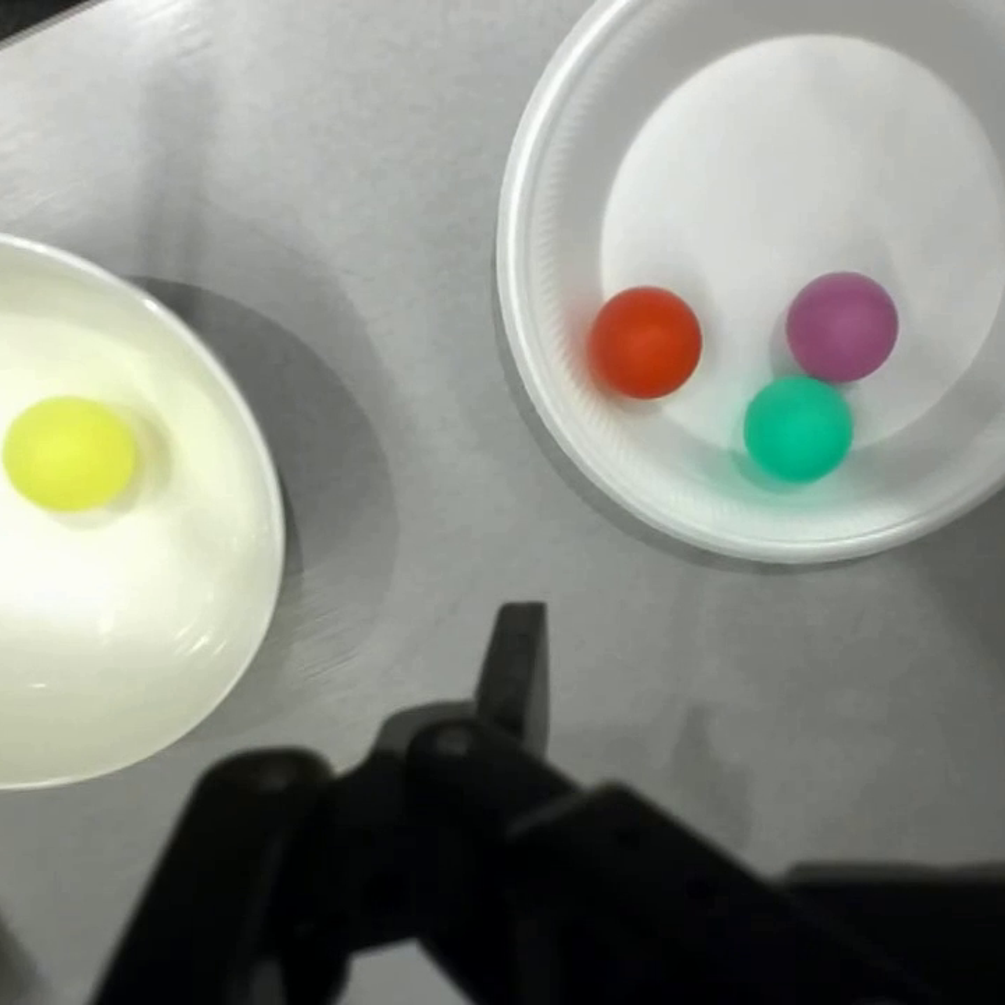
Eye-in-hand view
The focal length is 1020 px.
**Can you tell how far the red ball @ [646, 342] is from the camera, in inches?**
13.9 inches

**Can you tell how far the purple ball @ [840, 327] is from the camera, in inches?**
13.8 inches

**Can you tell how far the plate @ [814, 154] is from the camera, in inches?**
14.5 inches

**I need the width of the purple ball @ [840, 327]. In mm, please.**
38 millimetres

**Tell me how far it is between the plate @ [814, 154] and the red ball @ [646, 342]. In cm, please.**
9.4 centimetres

